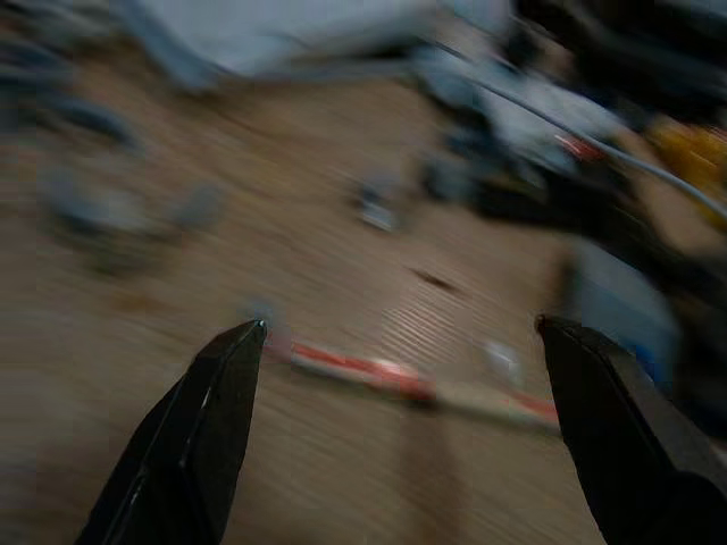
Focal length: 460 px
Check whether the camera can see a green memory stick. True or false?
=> false
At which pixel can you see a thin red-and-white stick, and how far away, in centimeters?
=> <375, 372>, 16.2 centimetres
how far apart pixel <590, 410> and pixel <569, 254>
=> around 20.0 centimetres
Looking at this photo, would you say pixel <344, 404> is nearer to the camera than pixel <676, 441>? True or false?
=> false
